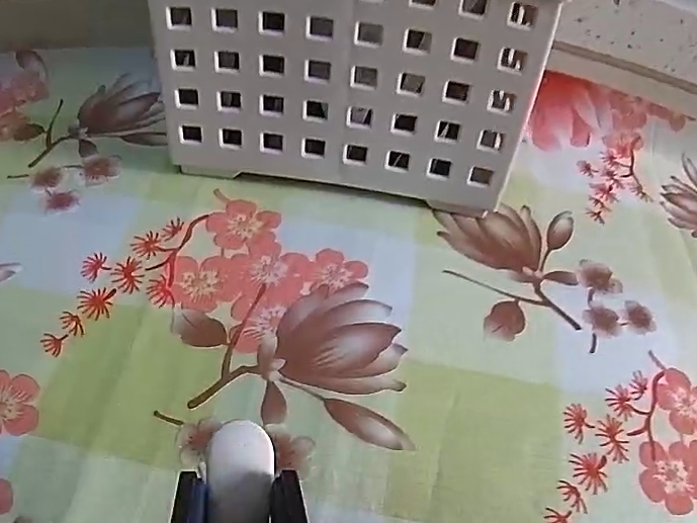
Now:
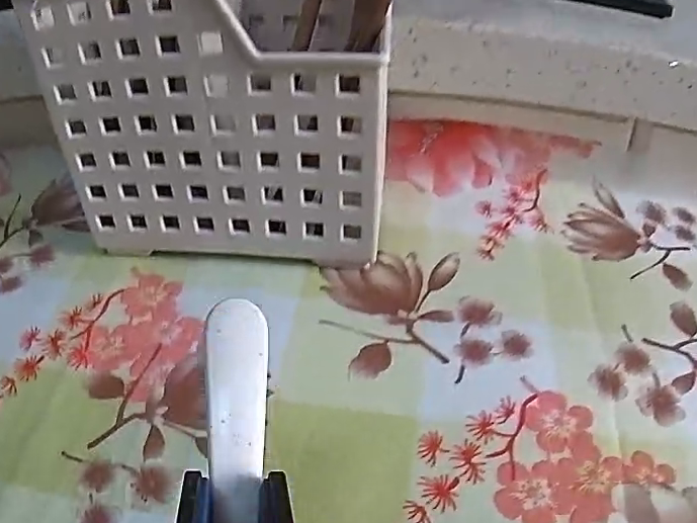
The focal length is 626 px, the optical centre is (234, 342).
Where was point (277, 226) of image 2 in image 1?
[399, 159]
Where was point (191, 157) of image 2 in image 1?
[319, 68]
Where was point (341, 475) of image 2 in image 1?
[492, 450]
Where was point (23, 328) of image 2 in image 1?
[85, 253]
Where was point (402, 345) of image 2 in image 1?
[533, 306]
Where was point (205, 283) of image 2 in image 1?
[308, 216]
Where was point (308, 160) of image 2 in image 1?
[455, 90]
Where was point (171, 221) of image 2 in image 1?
[274, 140]
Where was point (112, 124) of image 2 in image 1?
[228, 18]
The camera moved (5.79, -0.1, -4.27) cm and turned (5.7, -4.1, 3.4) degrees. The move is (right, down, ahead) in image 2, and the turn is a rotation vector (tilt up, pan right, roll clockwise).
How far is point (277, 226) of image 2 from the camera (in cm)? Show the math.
Match in image 1: (399, 159)
Lens distortion: too large to triangulate
Depth by eye ≈ 28.0 cm
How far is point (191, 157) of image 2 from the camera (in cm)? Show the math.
Match in image 1: (319, 68)
Lens distortion: too large to triangulate
Depth by eye ≈ 25.9 cm
